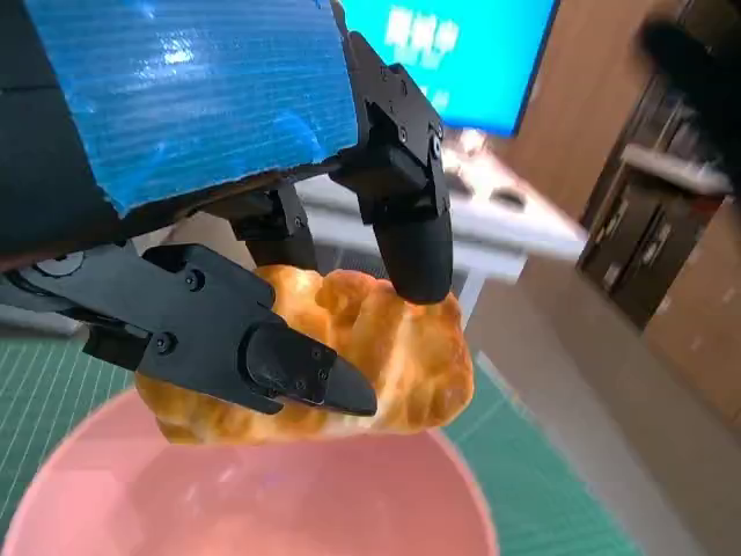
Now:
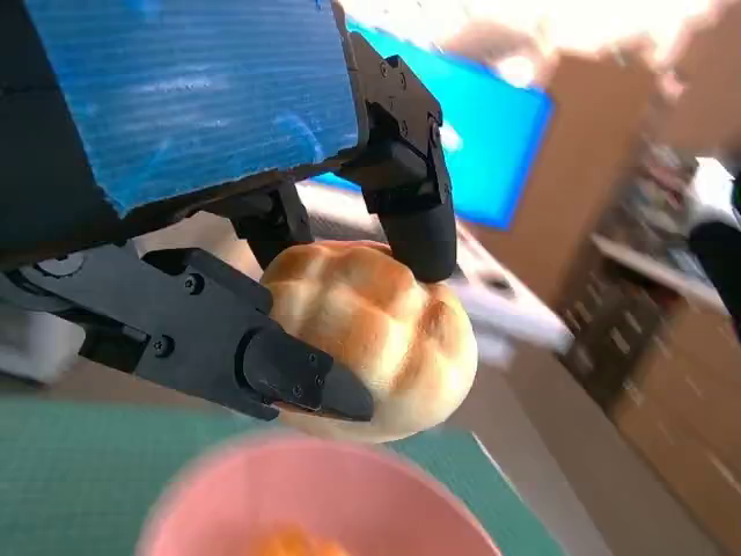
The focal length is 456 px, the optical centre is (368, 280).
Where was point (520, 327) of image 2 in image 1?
[533, 239]
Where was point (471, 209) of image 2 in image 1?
[476, 117]
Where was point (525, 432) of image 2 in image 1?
[549, 350]
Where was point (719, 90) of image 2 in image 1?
out of view
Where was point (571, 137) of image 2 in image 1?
[595, 33]
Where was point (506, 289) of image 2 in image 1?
[523, 205]
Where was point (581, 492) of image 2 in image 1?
[607, 405]
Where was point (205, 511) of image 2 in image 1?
[139, 434]
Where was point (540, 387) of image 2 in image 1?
[565, 305]
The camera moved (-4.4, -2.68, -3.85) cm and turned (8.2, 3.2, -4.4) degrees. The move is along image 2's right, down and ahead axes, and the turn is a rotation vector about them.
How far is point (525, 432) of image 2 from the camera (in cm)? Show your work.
In image 1: (549, 350)
Lens distortion: small
Corrected for the turn = (549, 350) rotated by (-8.2, -3.2, 4.4) degrees = (517, 430)
Parallax in x = 517 − 525 = -8 px, too small to triangulate
Depth ≈ 206.5 cm
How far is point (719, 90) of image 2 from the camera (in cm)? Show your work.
In image 1: out of view, so can't triangulate
Depth ≈ 247.0 cm
